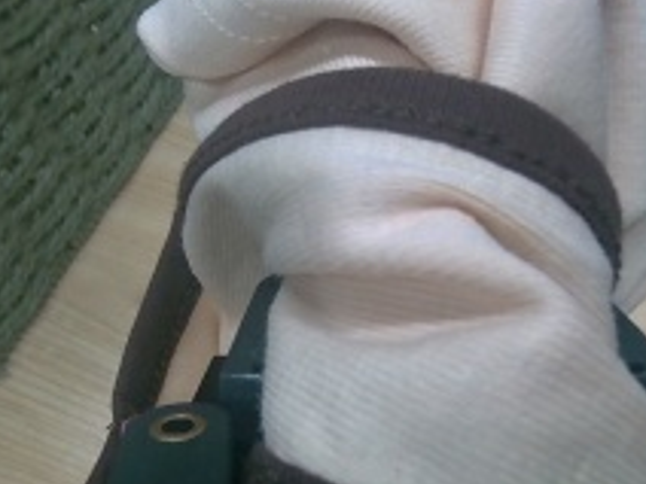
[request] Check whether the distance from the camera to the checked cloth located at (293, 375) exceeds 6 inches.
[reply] I can't see the checked cloth here.
